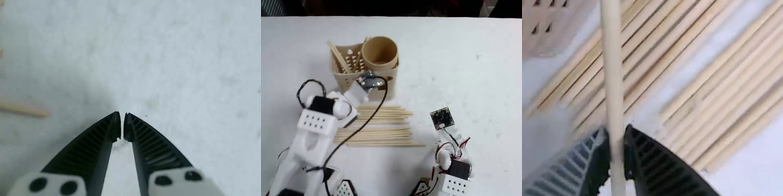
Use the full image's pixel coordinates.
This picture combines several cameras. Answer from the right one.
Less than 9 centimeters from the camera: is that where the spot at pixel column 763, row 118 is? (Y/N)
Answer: N
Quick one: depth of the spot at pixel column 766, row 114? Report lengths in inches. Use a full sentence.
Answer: The spot at pixel column 766, row 114 appears at a camera distance of 7.9 inches.
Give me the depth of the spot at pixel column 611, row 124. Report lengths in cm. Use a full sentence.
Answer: The estimated depth of the spot at pixel column 611, row 124 from the camera is 12.1 centimeters.
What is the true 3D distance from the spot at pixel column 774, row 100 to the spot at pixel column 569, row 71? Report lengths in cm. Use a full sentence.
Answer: Between the spot at pixel column 774, row 100 and the spot at pixel column 569, row 71, the distance is 12.3 centimeters.
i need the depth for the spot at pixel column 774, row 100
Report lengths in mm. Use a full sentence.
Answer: The camera sees the spot at pixel column 774, row 100 at a depth of 197 millimeters.
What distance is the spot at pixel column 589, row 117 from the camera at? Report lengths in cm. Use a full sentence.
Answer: In this image, the depth of the spot at pixel column 589, row 117 is roughly 21.4 centimeters.
